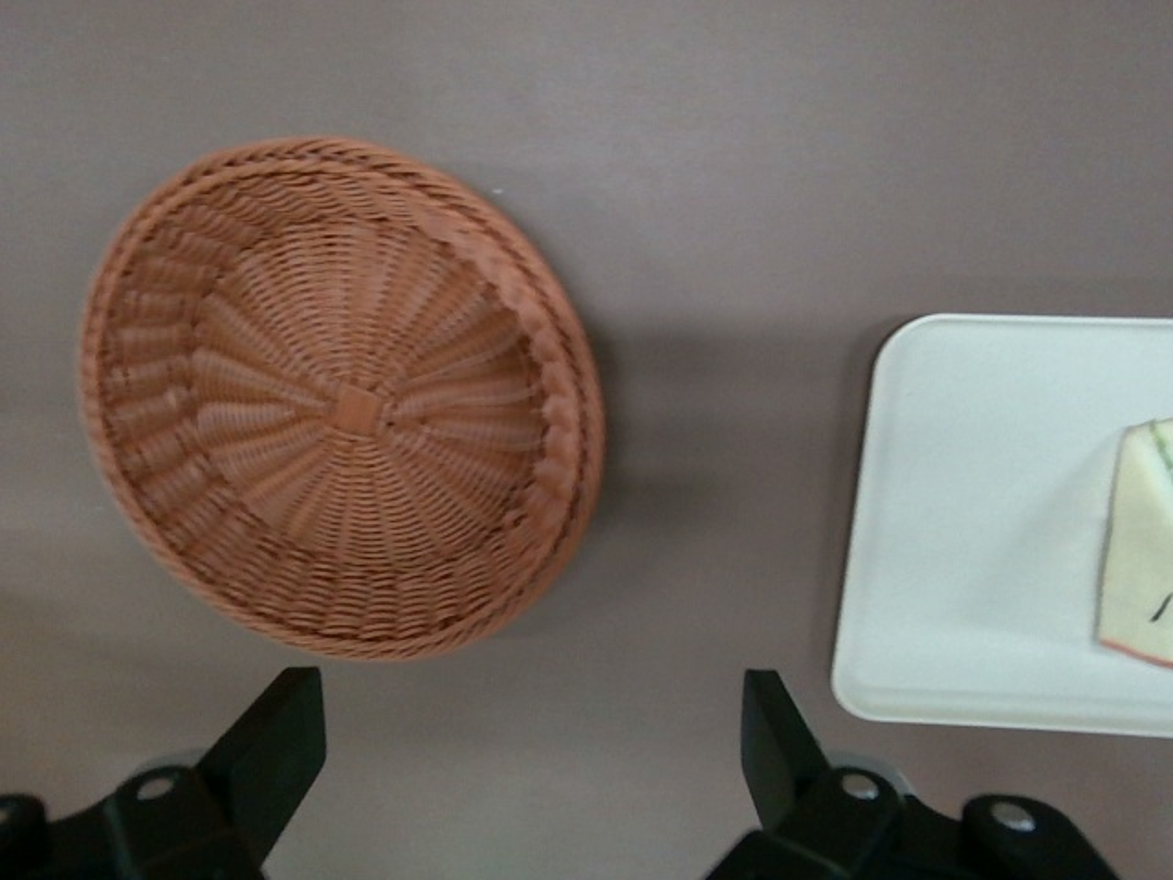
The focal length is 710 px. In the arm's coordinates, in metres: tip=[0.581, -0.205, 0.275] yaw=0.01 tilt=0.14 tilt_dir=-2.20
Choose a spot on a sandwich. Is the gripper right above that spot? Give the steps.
Sandwich: pixel (1140, 541)
Where the gripper would land: (601, 434)
Error right in the image ≈ 0.322 m
Error up in the image ≈ -0.078 m
Image right, in the arm's axes = (cos(yaw), sin(yaw)) = (cos(0.01), sin(0.01)) = (1.000, 0.010)
Image up, in the arm's axes = (-sin(yaw), cos(yaw)) = (-0.010, 1.000)
Move = error right × image right + error up × image up = 0.322 × (1.000, 0.010) + (-0.078) × (-0.010, 1.000) = (0.323, -0.075) m
Target = tip + move = (0.581, -0.205) + (0.323, -0.075) = (0.904, -0.280) m
Length of the move = √(0.323² + (-0.075)²) = 0.332 m
Lined up (within 0.02 m)? 0.332 ≥ 0.02, so no
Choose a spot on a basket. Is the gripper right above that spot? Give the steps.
Basket: pixel (339, 395)
Where the gripper would land: (601, 434)
Error right in the image ≈ -0.159 m
Error up in the image ≈ 0.011 m
Image right, in the arm's axes = (cos(yaw), sin(yaw)) = (cos(0.01), sin(0.01)) = (1.000, 0.010)
Image up, in the arm's axes = (-sin(yaw), cos(yaw)) = (-0.010, 1.000)
Move = error right × image right + error up × image up = -0.159 × (1.000, 0.010) + 0.011 × (-0.010, 1.000) = (-0.159, 0.009) m
Target = tip + move = (0.581, -0.205) + (-0.159, 0.009) = (0.422, -0.196) m
Length of the move = √((-0.159)² + 0.009²) = 0.159 m
Lined up (within 0.02 m)? 0.159 ≥ 0.02, so no
